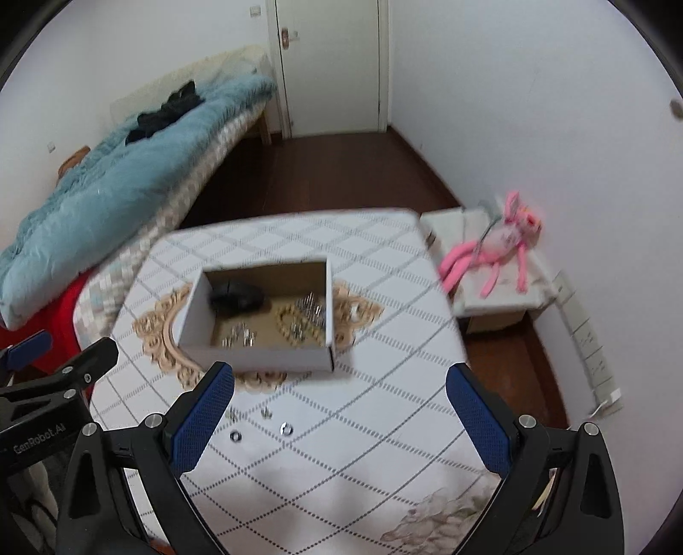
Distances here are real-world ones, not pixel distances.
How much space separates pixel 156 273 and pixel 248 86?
4.735ft

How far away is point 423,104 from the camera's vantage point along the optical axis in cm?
125.9

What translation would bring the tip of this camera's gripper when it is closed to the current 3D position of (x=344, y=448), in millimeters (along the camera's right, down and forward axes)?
(4, 134, 121)

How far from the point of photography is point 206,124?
828 millimetres

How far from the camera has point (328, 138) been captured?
6.508ft

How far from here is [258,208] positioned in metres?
1.336

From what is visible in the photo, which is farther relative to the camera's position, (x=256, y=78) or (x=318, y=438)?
(x=256, y=78)

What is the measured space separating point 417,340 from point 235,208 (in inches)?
52.46

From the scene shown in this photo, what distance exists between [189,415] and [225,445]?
0.243m

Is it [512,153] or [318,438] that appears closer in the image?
[318,438]

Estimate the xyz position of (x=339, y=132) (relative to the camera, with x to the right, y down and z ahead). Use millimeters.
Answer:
(-2, -1414, 2070)

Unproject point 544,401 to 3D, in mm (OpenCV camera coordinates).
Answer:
(683, 371, 623)

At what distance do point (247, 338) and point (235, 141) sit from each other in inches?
46.30

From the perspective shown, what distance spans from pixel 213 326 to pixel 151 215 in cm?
44.8

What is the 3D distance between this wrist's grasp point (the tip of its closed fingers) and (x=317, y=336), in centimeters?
20.8

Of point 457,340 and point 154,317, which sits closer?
point 457,340

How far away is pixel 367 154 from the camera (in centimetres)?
173.2

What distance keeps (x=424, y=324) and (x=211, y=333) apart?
298 mm

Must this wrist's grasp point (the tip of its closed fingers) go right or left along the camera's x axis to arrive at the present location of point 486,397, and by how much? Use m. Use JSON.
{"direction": "right", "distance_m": 0.051}

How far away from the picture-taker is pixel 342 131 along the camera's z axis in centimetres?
206.6

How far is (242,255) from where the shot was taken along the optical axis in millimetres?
445

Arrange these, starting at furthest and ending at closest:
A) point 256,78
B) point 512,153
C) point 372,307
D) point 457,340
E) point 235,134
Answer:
point 256,78 > point 235,134 > point 512,153 > point 372,307 > point 457,340

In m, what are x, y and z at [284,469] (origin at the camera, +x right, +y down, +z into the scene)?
(-0.059, 0.195, 0.234)

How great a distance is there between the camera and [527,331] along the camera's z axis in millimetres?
744

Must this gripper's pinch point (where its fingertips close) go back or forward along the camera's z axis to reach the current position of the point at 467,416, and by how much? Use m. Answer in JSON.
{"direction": "back", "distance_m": 0.045}

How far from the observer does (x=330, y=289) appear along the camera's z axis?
29.5 centimetres

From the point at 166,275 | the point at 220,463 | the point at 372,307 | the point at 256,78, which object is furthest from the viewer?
the point at 256,78
